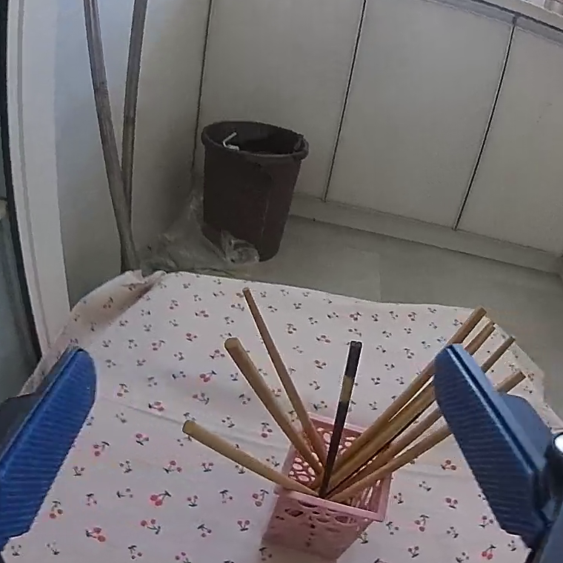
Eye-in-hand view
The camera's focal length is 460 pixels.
Ignore everything else; how wide is the dark bin at <252, 161> in inches? Format: JSON Answer: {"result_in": 8.6}
Camera distance of the pink perforated holder at <318, 526> in inches? Format: JSON Answer: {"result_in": 11.3}
